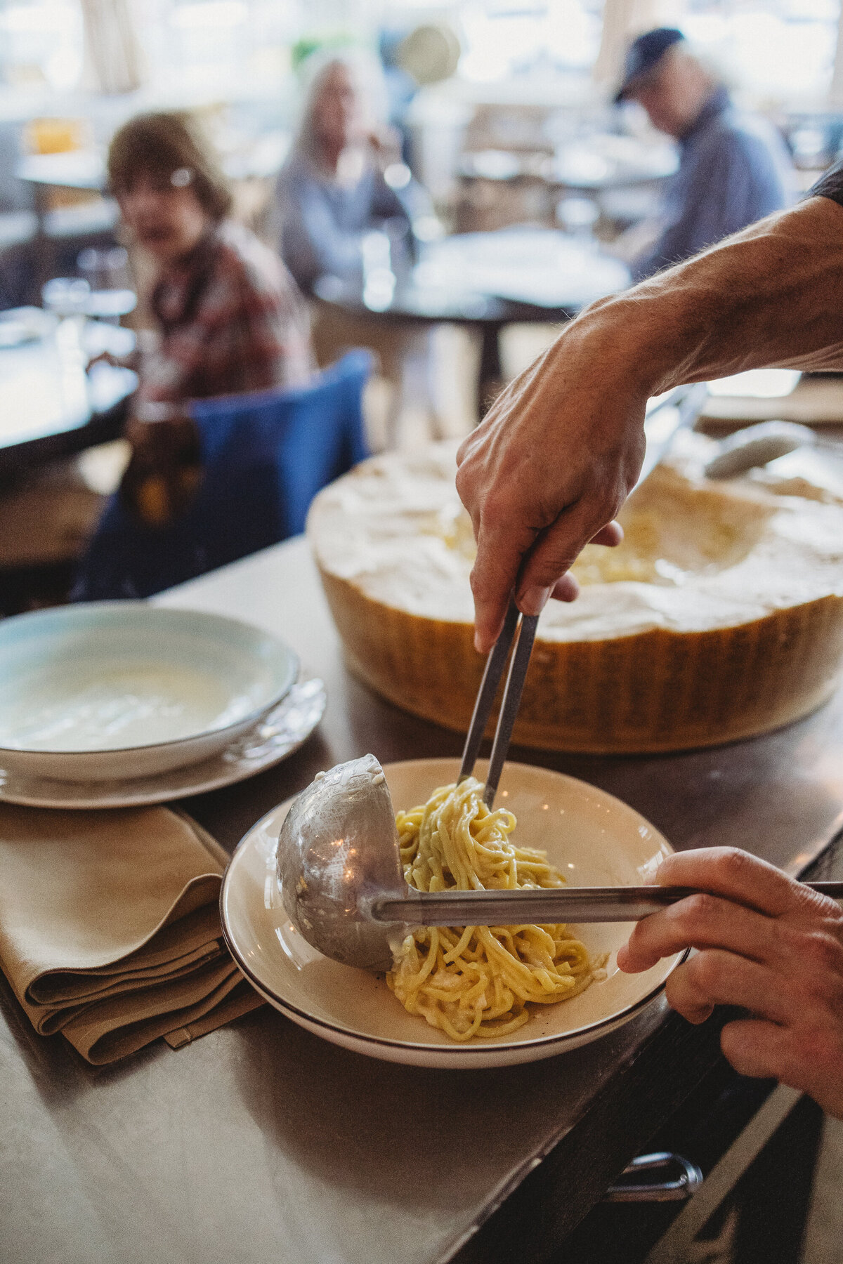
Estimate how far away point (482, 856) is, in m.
0.671
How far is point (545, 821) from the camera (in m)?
0.663
